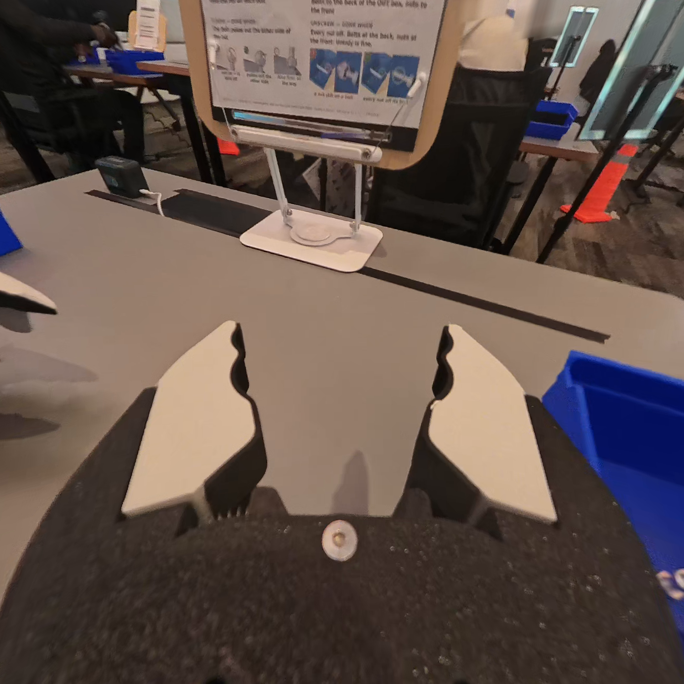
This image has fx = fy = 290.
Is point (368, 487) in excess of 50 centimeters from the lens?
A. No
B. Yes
A.
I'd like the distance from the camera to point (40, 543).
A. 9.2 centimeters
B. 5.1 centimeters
B.
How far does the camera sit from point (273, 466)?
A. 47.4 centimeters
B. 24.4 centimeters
B.
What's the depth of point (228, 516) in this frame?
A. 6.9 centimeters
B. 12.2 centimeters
A.
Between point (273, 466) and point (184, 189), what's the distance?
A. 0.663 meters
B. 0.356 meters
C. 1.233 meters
A.
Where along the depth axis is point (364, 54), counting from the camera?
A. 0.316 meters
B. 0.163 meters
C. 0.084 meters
A.
